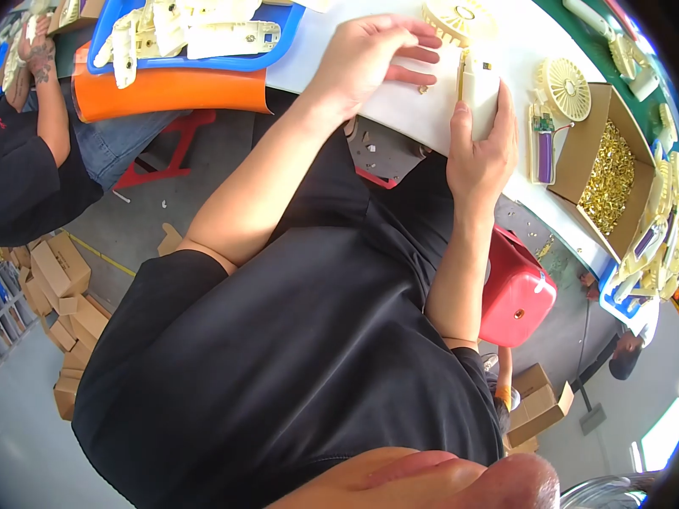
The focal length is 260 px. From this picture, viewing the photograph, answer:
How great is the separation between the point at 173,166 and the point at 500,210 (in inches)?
56.80

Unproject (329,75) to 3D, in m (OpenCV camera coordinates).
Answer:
(-0.005, -0.151, 0.182)

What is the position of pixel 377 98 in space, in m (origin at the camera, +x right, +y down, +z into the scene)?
(0.048, -0.182, 0.262)

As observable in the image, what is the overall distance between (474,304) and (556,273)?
1.254 m

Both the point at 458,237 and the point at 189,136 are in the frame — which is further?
the point at 189,136

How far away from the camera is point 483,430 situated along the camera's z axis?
0.649ft

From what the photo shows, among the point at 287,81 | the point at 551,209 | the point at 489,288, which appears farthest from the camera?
the point at 489,288

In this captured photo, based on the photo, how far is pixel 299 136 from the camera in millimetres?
220

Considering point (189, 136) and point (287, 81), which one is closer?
point (287, 81)

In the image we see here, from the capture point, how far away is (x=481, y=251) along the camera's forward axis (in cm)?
29.4

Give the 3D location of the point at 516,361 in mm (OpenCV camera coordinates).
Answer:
(1245, 708, 1378)

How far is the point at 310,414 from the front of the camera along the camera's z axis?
0.161 m

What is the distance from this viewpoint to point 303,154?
25.4 cm

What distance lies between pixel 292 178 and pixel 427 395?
0.266 metres

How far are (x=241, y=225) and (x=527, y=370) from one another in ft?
6.683

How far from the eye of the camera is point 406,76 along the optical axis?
0.718ft

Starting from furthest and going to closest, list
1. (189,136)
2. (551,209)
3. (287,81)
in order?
(189,136)
(551,209)
(287,81)

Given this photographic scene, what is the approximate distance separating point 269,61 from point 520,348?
188.2 centimetres

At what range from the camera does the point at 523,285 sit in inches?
25.73

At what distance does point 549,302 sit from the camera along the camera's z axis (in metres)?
0.678

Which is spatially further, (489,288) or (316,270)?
(489,288)

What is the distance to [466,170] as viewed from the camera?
0.233m

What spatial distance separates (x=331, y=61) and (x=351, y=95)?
0.037m
